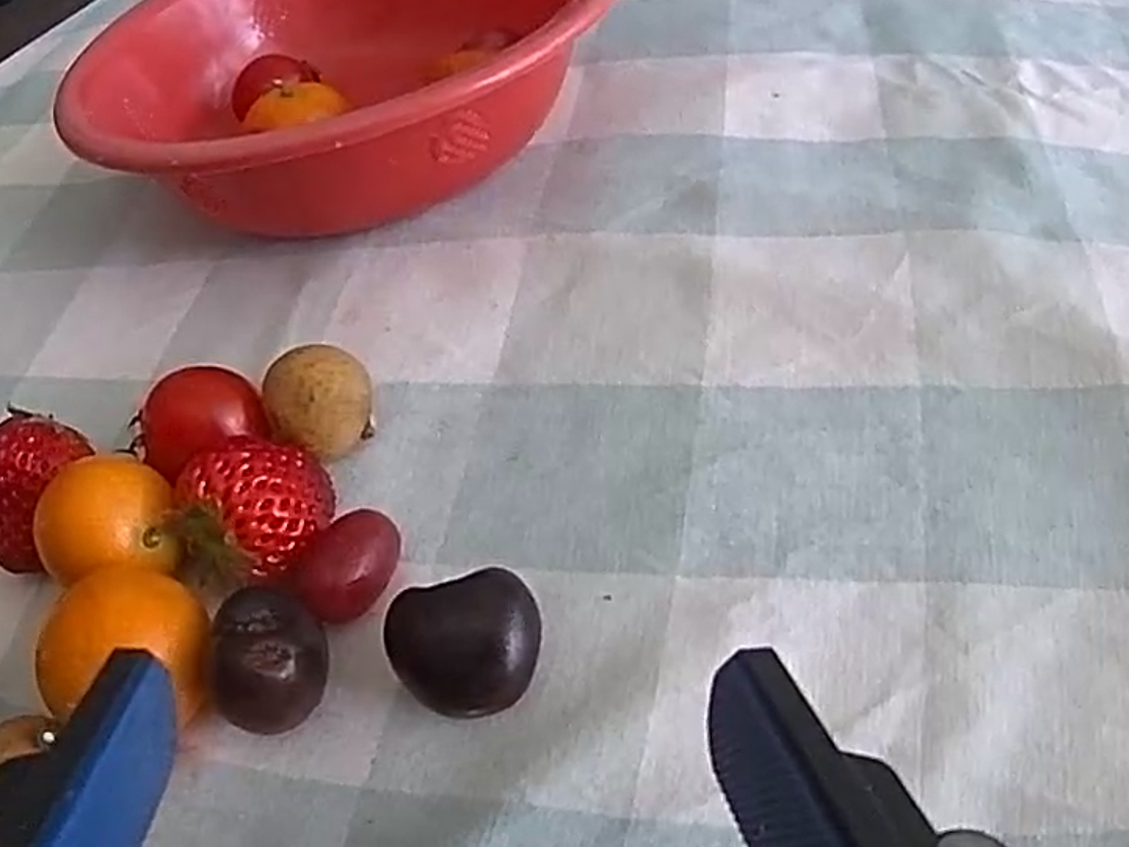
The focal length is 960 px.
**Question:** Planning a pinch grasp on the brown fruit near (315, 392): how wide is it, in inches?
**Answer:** 1.0 inches

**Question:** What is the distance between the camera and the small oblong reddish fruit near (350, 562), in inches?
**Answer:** 7.9 inches

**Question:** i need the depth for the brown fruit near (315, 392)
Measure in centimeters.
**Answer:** 22.4 centimeters

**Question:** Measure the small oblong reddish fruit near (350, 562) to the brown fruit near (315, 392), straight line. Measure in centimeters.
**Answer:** 4.5 centimeters

